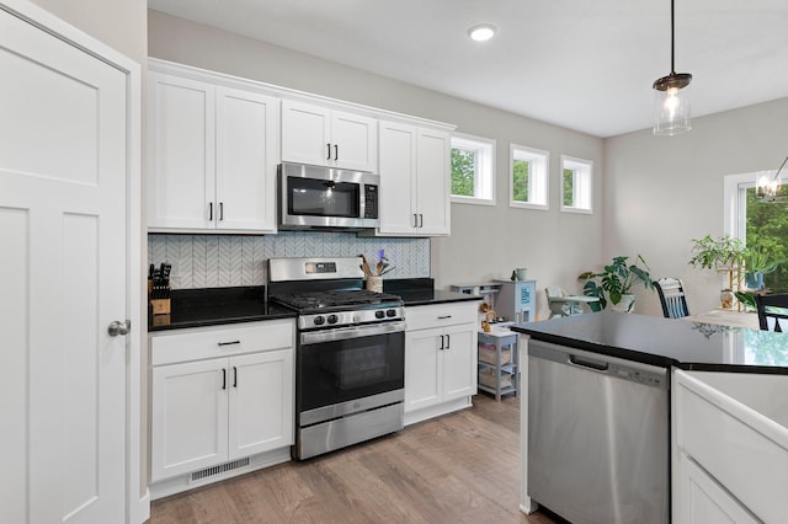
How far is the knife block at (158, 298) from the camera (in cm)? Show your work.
Opposite edges: (154, 281), (154, 315)
Physical span ≈ 19.4 cm
Span in the image = 315 - 281 = 34 px
Focal length ≈ 420 px
Distance from the camera = focal length · physical span / span in the image = 420 · 19.4 / 34 = 239.6 cm
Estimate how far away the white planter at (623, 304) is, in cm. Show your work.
Opposite edges: (612, 306), (634, 306)
Physical span ≈ 28.3 cm
Span in the image = 634 - 612 = 22 px
Distance from the camera = focal length · physical span / span in the image = 420 · 28.3 / 22 = 540.3 cm
